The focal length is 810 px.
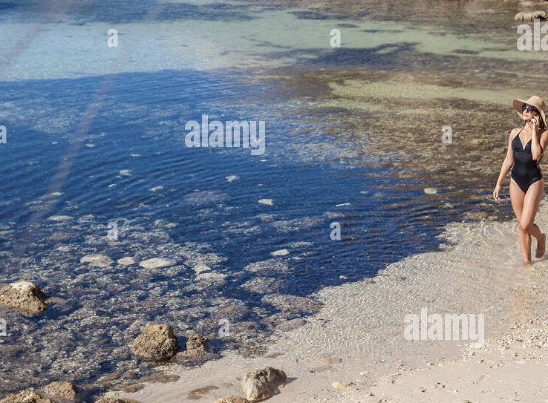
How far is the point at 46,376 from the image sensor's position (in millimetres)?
7105

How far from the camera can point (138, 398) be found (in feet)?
22.2

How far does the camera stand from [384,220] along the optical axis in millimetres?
10506

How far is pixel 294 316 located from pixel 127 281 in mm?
1974

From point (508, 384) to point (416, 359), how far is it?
0.99 metres

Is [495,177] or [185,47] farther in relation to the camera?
[185,47]

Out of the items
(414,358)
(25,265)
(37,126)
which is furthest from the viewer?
(37,126)

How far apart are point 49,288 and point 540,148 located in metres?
5.51

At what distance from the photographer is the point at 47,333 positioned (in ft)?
25.6

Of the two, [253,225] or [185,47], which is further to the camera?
[185,47]

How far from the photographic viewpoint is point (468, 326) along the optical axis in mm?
7795

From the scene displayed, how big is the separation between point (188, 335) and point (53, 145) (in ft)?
22.0

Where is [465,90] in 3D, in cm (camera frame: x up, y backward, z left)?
(237, -1729, -405)

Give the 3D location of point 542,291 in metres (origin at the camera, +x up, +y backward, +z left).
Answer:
(-0.91, -8.46, -2.73)

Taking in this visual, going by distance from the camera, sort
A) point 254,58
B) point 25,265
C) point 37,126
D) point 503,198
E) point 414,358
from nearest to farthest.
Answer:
point 414,358 → point 25,265 → point 503,198 → point 37,126 → point 254,58

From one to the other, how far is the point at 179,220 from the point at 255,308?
8.45 ft

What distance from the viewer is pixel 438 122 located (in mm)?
14868

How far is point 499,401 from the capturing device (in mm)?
6144

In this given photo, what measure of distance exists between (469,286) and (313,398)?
109 inches

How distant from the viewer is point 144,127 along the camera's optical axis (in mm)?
14629

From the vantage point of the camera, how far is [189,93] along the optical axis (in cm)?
1705

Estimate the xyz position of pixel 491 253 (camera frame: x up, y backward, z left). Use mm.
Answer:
(-593, -9458, -2487)

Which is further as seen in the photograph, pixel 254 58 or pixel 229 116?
pixel 254 58
